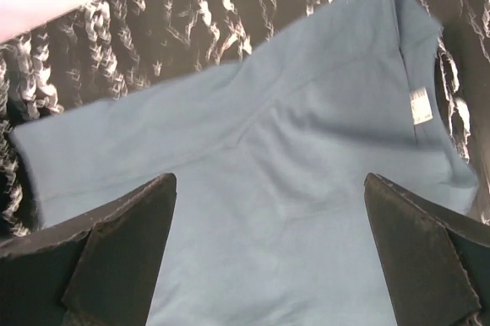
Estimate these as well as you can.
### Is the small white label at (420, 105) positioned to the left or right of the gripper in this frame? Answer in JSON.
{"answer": "right"}

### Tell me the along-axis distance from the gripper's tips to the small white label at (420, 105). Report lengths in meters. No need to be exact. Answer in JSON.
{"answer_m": 0.17}

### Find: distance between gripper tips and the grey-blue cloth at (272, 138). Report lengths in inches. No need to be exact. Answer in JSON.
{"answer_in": 10}

